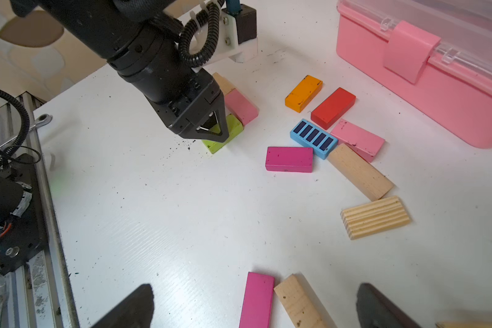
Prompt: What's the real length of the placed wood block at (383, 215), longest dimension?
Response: ~64 mm

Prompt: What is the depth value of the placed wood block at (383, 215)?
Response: ~224 mm

